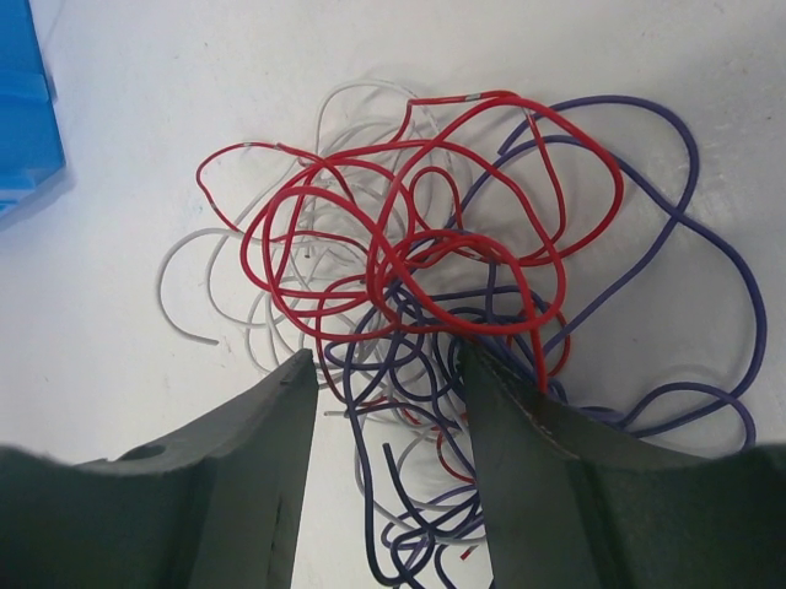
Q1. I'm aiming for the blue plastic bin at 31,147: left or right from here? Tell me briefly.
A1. From what I can see, left.

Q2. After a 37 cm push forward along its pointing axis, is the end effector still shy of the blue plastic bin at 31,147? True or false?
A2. false

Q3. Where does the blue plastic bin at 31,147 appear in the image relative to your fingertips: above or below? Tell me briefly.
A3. In the image, the blue plastic bin at 31,147 is above the fingertips.

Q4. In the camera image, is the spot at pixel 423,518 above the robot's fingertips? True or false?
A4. False.

